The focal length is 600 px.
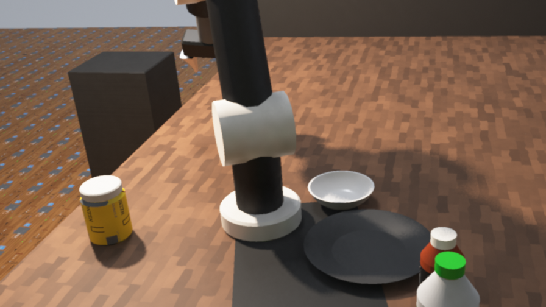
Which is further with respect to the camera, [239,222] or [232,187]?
[232,187]

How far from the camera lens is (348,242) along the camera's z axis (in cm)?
90.2

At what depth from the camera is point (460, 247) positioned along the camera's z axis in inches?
34.64

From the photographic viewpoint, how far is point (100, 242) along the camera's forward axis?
94.1 cm

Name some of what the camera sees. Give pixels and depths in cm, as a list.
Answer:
- plate (367, 246): 89.0 cm
- jar (105, 210): 91.8 cm
- bowl (341, 189): 104.6 cm

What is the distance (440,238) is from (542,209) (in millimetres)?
332

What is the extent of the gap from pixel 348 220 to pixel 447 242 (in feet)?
0.812

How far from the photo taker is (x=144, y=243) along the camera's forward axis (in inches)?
37.39

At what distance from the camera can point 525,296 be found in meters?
0.772

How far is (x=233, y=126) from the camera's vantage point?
858 millimetres

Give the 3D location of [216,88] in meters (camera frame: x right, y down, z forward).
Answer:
(-0.153, -0.176, 1.608)

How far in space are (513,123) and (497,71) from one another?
1.146 ft

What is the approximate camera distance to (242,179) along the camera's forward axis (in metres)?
0.916

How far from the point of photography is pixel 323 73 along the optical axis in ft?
5.425

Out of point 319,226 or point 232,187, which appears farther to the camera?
point 232,187

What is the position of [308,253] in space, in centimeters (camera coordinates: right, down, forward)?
(5.1, 14.4, 86.3)

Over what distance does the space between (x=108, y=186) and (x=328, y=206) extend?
13.85 inches

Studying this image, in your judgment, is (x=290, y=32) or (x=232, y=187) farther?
(x=290, y=32)
